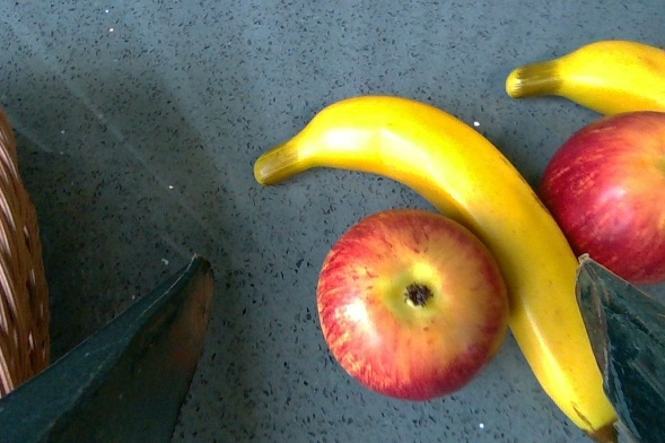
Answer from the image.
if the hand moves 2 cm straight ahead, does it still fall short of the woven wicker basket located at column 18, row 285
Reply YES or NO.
YES

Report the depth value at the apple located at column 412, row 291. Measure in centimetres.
around 15.0 cm

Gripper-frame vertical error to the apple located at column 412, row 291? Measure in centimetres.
down: 3.8 cm

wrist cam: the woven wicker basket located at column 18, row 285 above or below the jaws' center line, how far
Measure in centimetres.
down: 3.4 cm

